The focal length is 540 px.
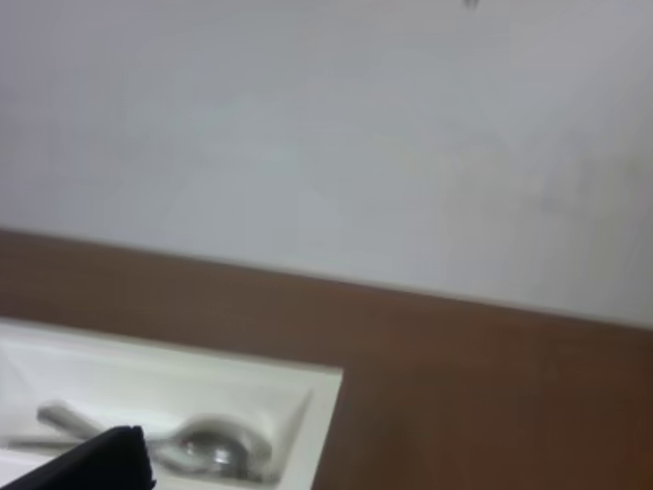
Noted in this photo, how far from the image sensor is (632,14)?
497 millimetres

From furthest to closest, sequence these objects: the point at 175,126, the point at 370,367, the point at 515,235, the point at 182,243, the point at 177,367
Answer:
the point at 182,243, the point at 175,126, the point at 515,235, the point at 370,367, the point at 177,367

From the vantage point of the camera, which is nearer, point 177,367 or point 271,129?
point 177,367

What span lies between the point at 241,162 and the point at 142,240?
170mm

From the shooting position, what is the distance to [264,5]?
581 millimetres

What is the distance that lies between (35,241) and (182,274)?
0.199 metres

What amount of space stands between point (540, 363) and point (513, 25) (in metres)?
0.345

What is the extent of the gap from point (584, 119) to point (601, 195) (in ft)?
0.285

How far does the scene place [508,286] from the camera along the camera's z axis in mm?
621

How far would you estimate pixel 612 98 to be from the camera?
1.725ft

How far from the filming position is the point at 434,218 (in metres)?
0.614

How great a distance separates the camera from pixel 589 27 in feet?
1.675

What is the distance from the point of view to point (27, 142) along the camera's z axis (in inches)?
27.26

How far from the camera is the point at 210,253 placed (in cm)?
69.1

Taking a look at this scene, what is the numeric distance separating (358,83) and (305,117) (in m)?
0.071

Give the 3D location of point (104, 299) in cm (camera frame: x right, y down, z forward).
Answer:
(-22.6, 5.7, 58.6)

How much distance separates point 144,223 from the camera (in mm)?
696

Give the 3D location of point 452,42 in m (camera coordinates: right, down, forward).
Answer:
(0.132, -0.211, 0.547)

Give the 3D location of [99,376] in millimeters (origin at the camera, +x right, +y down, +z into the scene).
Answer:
(-166, 98, 419)

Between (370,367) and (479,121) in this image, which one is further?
(479,121)

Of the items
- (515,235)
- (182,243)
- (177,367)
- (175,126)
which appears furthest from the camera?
(182,243)

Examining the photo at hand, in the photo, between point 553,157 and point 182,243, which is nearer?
point 553,157

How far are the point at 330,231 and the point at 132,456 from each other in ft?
1.830
